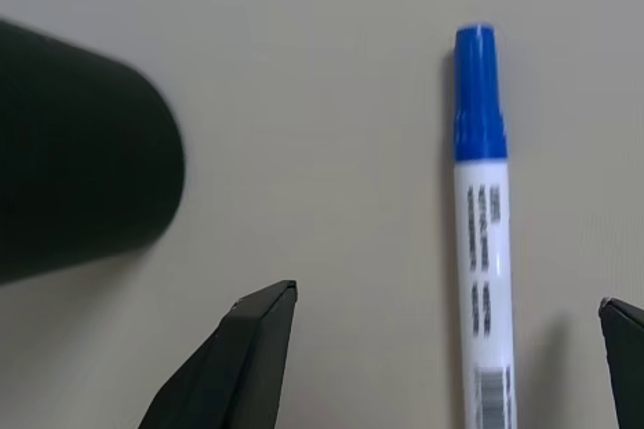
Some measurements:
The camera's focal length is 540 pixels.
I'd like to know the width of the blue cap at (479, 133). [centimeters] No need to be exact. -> 1
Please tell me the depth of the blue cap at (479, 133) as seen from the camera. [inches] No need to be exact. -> 5
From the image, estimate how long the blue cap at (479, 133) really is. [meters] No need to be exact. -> 0.03
